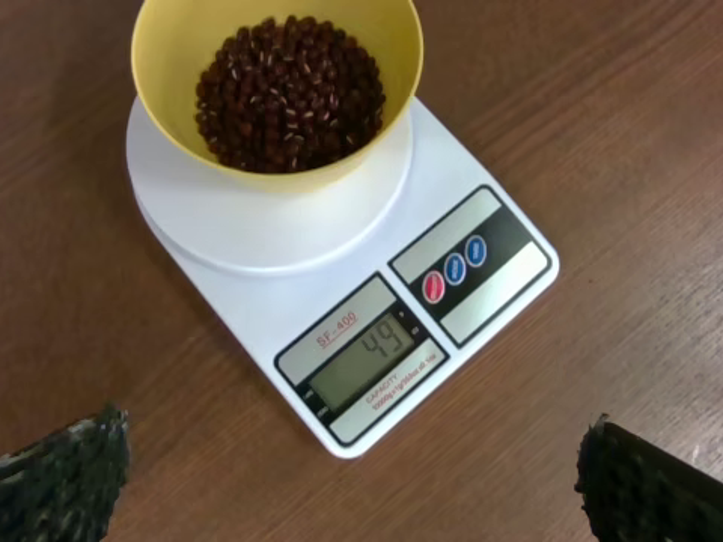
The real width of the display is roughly 1.9 centimetres.
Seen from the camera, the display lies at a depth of 23.9 centimetres.
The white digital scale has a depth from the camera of 24.3 centimetres.
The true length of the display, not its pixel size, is 5.1 centimetres.
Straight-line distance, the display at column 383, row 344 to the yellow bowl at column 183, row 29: 17.2 centimetres.
